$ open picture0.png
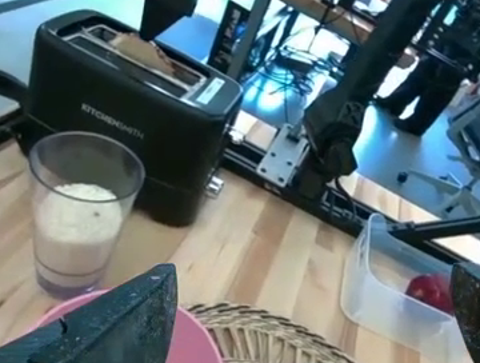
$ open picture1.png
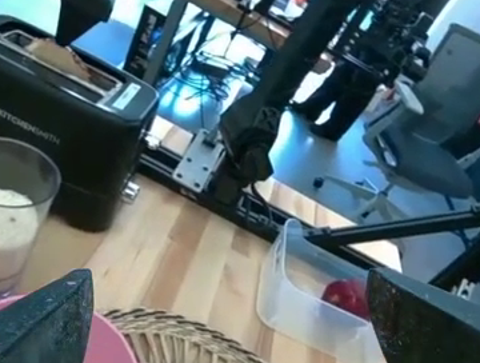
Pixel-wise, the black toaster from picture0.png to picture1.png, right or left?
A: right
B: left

B

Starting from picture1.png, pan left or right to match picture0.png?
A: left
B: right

A

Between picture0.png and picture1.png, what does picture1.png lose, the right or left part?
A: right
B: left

B

